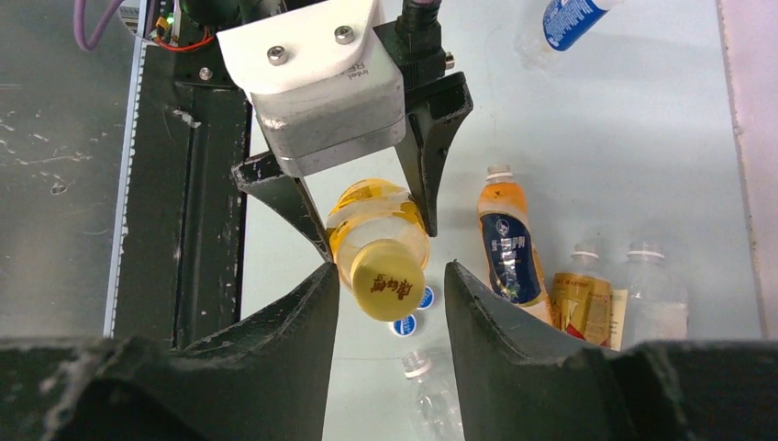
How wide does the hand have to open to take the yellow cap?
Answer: approx. 1 inch
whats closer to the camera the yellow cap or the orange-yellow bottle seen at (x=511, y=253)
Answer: the yellow cap
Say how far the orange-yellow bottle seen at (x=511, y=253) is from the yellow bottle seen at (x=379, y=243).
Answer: approx. 12 inches
